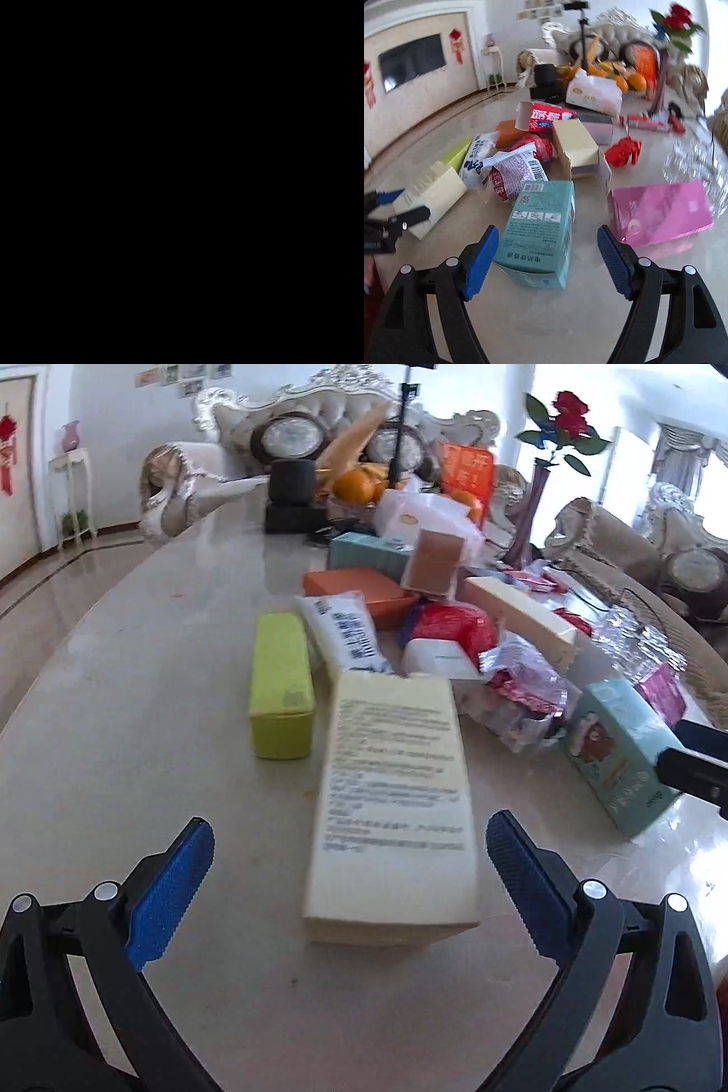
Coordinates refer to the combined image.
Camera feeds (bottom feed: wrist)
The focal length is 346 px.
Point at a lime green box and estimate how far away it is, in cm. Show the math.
Position in the image: (282, 683)
Edges: (250, 685), (312, 685)
Span in the image = 312 - 250 = 62 px
Actual span ≈ 2.9 cm
Depth = focal length * actual span / span in the image = 346 * 2.9 / 62 = 16.2 cm
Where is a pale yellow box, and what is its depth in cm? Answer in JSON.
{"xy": [394, 789], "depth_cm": 9.9}
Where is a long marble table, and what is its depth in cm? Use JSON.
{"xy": [114, 722], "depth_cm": 16.5}
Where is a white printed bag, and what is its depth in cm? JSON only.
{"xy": [347, 633], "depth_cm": 19.4}
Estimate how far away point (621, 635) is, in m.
0.280
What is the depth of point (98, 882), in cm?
10.4
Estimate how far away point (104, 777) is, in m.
0.139
